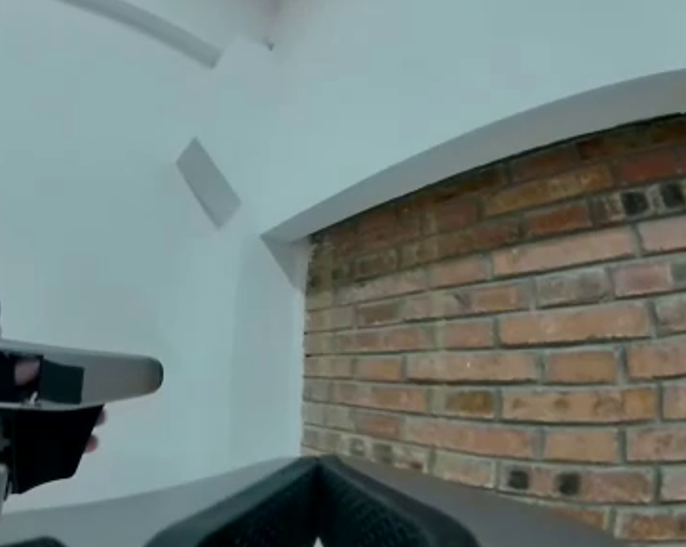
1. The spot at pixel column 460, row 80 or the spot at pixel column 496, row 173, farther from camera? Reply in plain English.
I think the spot at pixel column 496, row 173.
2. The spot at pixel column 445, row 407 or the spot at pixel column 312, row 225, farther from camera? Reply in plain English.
I think the spot at pixel column 312, row 225.
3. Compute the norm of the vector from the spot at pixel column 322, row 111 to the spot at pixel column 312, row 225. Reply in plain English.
I'd say 286mm.
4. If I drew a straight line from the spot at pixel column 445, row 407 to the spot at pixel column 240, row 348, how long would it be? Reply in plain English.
Roughly 451mm.
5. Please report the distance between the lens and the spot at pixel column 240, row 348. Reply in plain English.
Maybe 615mm.
